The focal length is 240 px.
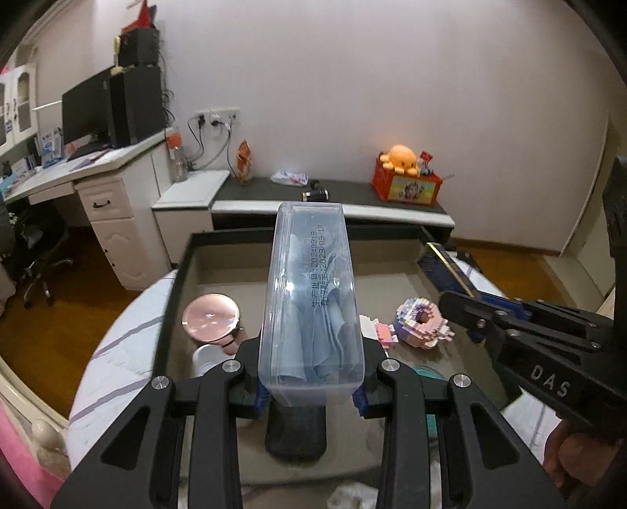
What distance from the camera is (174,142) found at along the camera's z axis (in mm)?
981

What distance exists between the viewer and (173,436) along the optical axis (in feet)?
0.168

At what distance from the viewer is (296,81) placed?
3.100 feet

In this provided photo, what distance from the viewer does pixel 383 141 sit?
1157 millimetres

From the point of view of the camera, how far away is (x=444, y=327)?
7.97 inches

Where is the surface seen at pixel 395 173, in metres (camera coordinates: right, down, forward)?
(0.418, -0.403, 1.053)

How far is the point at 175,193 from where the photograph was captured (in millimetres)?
1019

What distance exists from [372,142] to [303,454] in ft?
4.365

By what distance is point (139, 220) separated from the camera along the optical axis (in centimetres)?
85.0

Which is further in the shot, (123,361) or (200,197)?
(200,197)

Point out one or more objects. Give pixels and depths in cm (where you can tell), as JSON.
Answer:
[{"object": "dark open storage box", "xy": [220, 237], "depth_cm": 25.1}, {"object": "pink-lidded jar", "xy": [211, 315], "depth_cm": 16.9}, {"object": "low cabinet", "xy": [353, 196], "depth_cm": 115.0}, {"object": "orange plush toy", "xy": [402, 157], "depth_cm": 102.0}, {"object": "clear plastic box", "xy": [312, 302]}, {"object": "pink block toy", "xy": [421, 325], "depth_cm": 20.3}]

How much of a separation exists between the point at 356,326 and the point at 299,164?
1.278 metres

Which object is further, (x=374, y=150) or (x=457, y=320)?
(x=374, y=150)

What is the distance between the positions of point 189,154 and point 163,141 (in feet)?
0.649

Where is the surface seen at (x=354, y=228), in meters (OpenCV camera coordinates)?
(0.053, -0.033, 0.274)

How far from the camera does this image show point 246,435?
0.473 ft

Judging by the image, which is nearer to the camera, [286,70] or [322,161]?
[286,70]

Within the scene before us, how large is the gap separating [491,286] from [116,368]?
0.483 m
